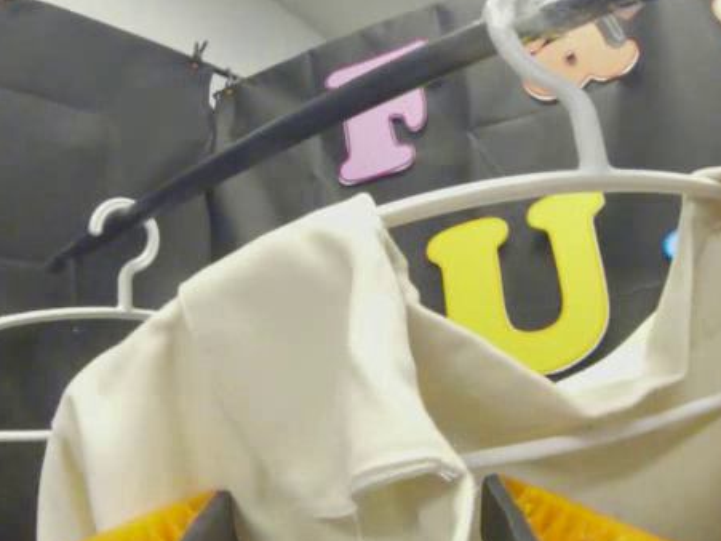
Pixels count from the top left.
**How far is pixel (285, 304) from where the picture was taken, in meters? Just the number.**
0.141

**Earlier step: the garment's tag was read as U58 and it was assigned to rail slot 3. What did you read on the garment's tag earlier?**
It read U58.

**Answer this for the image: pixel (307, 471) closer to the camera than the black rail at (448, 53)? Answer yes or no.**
Yes.

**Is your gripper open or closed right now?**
My gripper is open, with its two fingers apart.

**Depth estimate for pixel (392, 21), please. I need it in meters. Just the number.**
1.121

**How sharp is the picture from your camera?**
The picture is a little soft and grainy, but the main shapes are clear.

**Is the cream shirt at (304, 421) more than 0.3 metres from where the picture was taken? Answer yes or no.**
No.

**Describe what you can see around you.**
A cream garment hangs on a white hanger from a dark rail, with another white hanger further along to the left. Behind them is a black backing decorated with colourful cut-out shapes, including letters. The tips of my orange and black gripper show at the bottom of the view.

